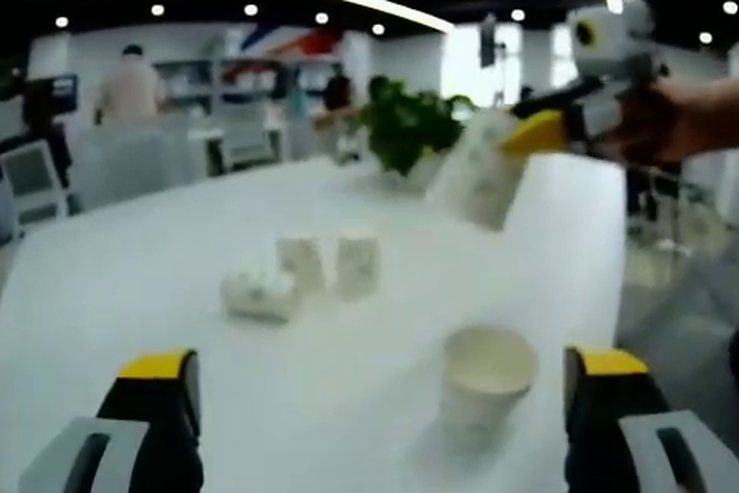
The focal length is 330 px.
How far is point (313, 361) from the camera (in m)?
0.321
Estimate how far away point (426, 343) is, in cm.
35.2
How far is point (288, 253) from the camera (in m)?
0.423
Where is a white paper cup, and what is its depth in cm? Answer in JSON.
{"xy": [488, 361], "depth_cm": 20.3}
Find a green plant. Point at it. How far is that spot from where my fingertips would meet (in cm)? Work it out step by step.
Where the fingertips would meet: pixel (367, 340), depth ≈ 12.4 cm
Green plant: pixel (409, 124), depth ≈ 77.4 cm
Forward = object depth − fingertip depth = 77.4 − 12.4 = 65.0 cm
Right of the fingertips ≈ 8.8 cm
Down from the fingertips ≈ -26.2 cm
Distance = √(forward² + right² + down²) = √(65.0² + 8.8² + (-26.2)²) = 70.6 cm
